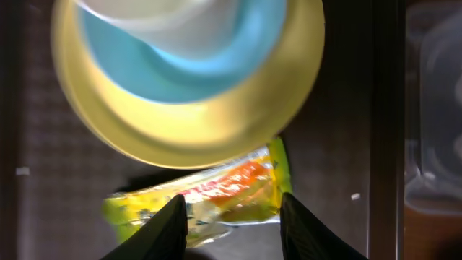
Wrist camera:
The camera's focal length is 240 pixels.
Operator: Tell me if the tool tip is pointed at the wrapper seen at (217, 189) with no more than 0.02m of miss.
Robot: No
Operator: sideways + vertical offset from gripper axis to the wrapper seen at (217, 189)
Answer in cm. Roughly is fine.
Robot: Left 1cm; down 4cm
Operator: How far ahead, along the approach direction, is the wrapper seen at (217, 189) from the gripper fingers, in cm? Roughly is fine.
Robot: 6cm
